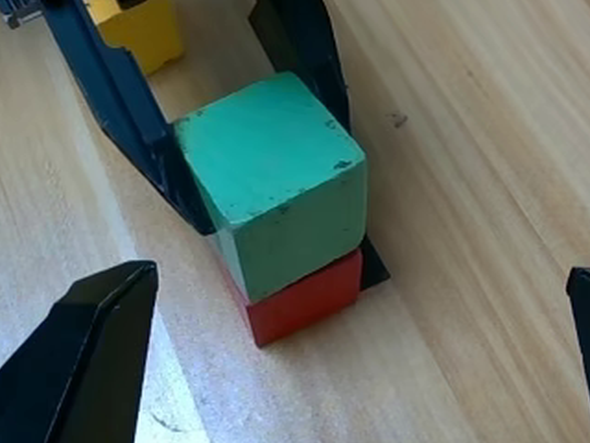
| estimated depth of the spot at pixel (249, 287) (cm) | 21 |
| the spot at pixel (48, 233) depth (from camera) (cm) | 28 |
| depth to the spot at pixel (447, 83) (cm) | 31 |
